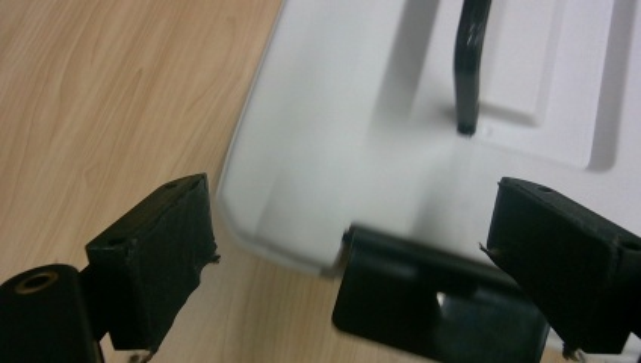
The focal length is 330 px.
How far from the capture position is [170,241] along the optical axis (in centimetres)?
7.4

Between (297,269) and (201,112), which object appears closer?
(297,269)

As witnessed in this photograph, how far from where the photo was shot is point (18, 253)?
26.7 cm

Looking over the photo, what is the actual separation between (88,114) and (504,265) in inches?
13.18

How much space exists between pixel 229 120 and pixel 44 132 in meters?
0.164

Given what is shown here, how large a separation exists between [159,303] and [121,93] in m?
0.284

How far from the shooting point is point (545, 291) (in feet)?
0.253

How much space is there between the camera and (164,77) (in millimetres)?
293

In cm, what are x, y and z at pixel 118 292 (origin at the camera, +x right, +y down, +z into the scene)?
(-3.9, 2.1, 6.3)

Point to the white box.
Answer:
[340, 152]

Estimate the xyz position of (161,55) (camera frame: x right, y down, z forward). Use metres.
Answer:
(-0.146, -0.116, 0.298)

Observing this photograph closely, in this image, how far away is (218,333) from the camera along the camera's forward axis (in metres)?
0.250

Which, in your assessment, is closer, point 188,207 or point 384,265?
point 188,207

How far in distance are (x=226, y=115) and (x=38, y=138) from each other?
16.6 centimetres

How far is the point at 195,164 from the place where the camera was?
0.907ft

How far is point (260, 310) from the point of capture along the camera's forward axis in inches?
9.92

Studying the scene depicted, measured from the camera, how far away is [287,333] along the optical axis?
24.8cm

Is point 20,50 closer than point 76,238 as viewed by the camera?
No
